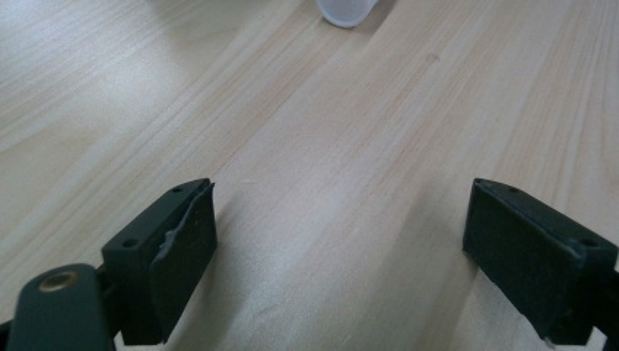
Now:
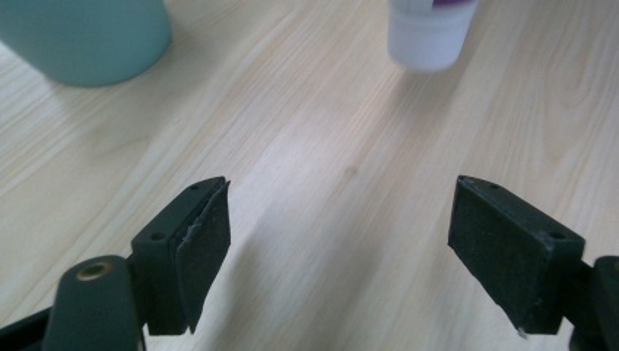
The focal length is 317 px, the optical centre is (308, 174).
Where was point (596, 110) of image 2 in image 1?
out of view
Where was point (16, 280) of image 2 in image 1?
[120, 132]
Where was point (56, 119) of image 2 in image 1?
[151, 15]
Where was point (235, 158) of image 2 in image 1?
[319, 45]
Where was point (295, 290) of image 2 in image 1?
[389, 150]
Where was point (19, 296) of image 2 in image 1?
[123, 144]
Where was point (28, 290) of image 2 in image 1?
[130, 140]
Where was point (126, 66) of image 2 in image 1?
out of view
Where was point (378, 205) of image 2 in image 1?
[467, 85]
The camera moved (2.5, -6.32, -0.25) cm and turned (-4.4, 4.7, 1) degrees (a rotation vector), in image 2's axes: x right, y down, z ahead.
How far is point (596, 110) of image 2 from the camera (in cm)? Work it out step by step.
In image 1: out of view, so can't triangulate
Estimated depth ~ 16.9 cm
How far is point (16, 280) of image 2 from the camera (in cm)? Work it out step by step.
In image 1: (120, 132)
Lens distortion: small
Without the rotation = (120, 132) rotated by (4.4, -4.7, -1) degrees = (79, 108)
Parallax in y = 108 - 280 = -172 px
Pixels from centre = 108 - 174 = -66 px
Depth = (focal length * move down - pixels from centre * move ahead) / parallax = (317 * (-6.32) - (-66) * (-0.25)) / (-172) = (-2003.44 - 16.5) / (-172) = -2019.94 / (-172) = 11.7 cm
